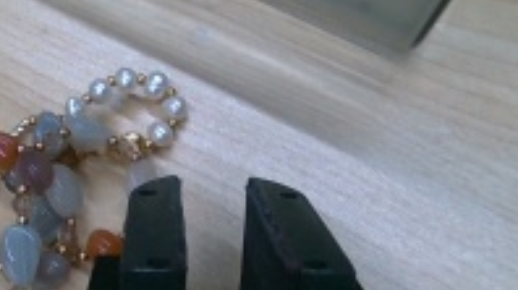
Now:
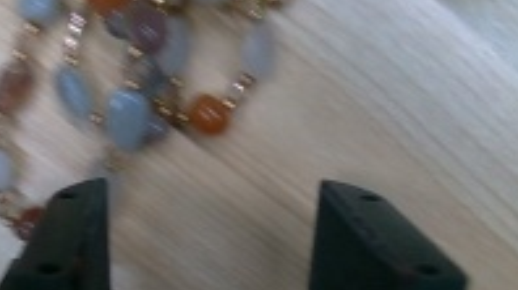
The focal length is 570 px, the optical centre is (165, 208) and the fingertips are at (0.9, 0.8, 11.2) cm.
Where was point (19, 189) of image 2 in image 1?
out of view
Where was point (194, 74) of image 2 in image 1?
[90, 217]
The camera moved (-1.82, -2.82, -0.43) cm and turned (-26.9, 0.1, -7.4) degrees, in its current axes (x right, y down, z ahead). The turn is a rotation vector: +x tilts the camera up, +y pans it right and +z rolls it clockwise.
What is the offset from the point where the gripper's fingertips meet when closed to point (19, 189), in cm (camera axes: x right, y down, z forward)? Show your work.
In image 1: out of view, so can't triangulate
Estimated depth ≈ 11.8 cm
Right of the camera = (x − centre x) × depth / focal length = (19 − 165) × 11.8 / 570 = -3.0 cm
Down from the camera = (y − centre y) × depth / focal length = (189 − 208) × 11.8 / 570 = -0.4 cm
From the fingertips = (right, down, depth) − fingertips = (-3.0, -0.4, 11.8) − (0.9, 0.8, 11.2) = (-3.9, -1.2, 0.6) cm
If I closed now, would that point be between the fingertips? maybe
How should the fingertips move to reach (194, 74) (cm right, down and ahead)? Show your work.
In image 1: (90, 217)
Lens distortion: small
Without the rotation = (90, 217) rotated by (26.9, -0.1, 7.4) degrees = (98, -81)
Shift in y = -81 − 74 = -155 px
Pixels from centre = -81 − 208 = -289 px
Depth = (focal length × move down − pixels from centre × move ahead) / shift = (570 × (-2.82) − (-289) × (-0.43)) / (-155) = (-1607.4 − 124.27) / (-155) = -1731.67 / (-155) = 11.2 cm
Right of the camera = (x − centre x) × depth / focal length = (194 − 165) × 11.2 / 570 = 0.6 cm
Down from the camera = (y − centre y) × depth / focal length = (74 − 208) × 11.2 / 570 = -2.6 cm
From the fingertips = (right, down, depth) − fingertips = (0.6, -2.6, 11.2) − (0.9, 0.8, 11.2) = (-0.3, -3.4, 0.0) cm
If I closed now, would that point be between the fingertips? no
